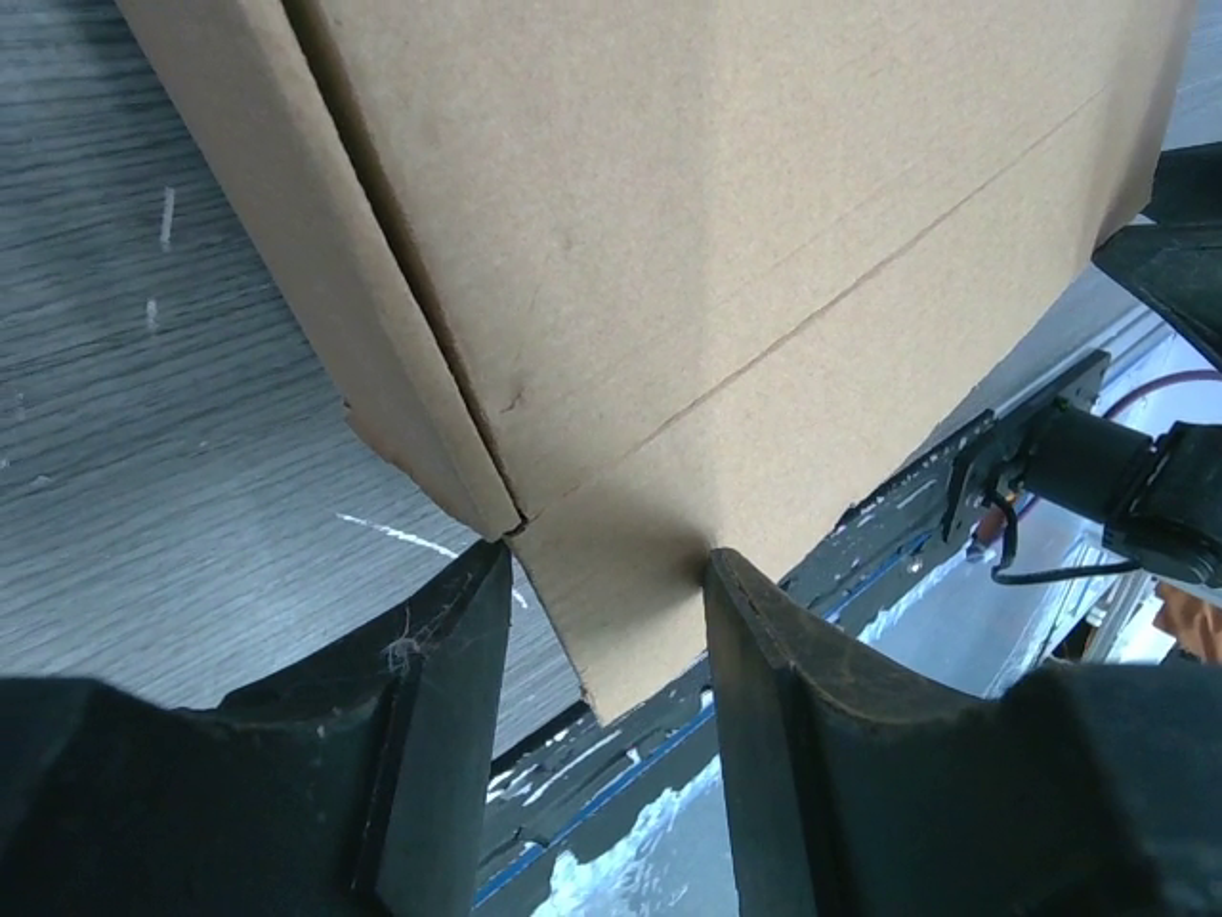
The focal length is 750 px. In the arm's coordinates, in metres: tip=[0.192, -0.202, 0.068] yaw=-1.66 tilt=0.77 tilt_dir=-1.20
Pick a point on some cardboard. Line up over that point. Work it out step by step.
Cardboard: at (646, 276)
Where the gripper would land: (600, 547)
Error right in the image: about 0.000 m
Error up in the image: about 0.059 m
Image right, in the arm's axes = (cos(yaw), sin(yaw)) = (cos(-1.66), sin(-1.66)) = (-0.089, -0.996)
Image up, in the arm's axes = (-sin(yaw), cos(yaw)) = (0.996, -0.089)
Move = error right * image right + error up * image up = 0.000 * (-0.089, -0.996) + 0.059 * (0.996, -0.089) = (0.059, -0.005) m
Goal = tip + move = (0.192, -0.202) + (0.059, -0.005) = (0.251, -0.207) m
Distance to move = sqrt(0.059^2 + (-0.005)^2) = 0.059 m
Lined up before moving (within 0.02 m)? 0.059 >= 0.02, so no
